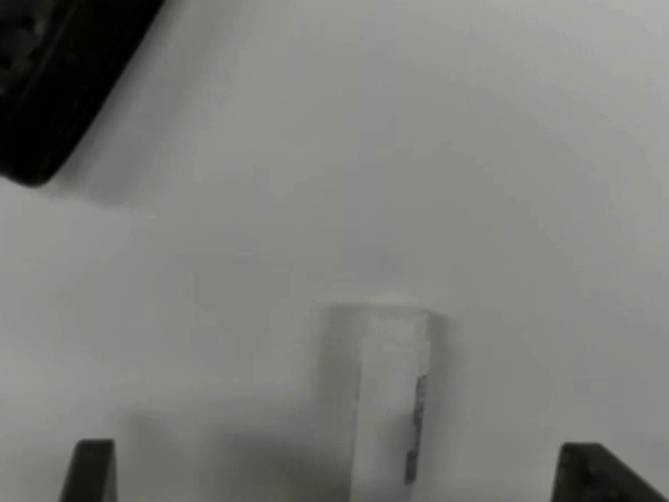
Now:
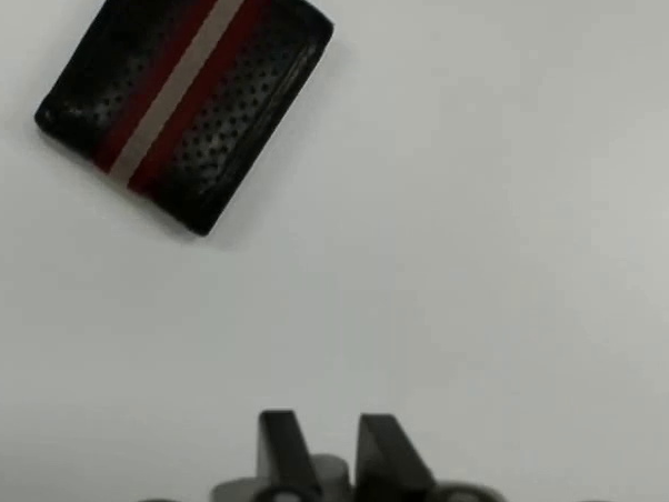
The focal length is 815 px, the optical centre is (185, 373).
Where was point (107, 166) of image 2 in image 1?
out of view
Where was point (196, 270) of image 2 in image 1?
[47, 248]
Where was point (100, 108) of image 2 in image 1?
out of view
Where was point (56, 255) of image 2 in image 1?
out of view
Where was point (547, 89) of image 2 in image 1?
out of view
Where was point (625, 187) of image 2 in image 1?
out of view
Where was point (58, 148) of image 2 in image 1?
out of view
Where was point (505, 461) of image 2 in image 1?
out of view
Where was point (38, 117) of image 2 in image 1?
out of view
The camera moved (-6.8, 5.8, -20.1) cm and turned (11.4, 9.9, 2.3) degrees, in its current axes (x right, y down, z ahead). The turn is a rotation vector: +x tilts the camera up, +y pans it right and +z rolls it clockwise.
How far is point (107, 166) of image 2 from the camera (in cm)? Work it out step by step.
Match in image 1: out of view, so can't triangulate
Depth ≈ 34.6 cm
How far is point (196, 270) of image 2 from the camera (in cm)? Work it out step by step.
Match in image 1: (47, 248)
Lens distortion: small
With the camera's turn undone = (47, 248) rotated by (-11.4, -9.9, -2.3) degrees = (-104, 418)
Disparity in x = -104 - 196 = -300 px
Pixels from centre = -104 - 185 = -289 px
Depth = (focal length · move right - pixels from centre · move ahead) / disparity = (815 · (-6.8) - (-289) · (-20.1)) / (-300) = (-5542 - 5808.9) / (-300) = -11350.9 / (-300) = 37.8 cm
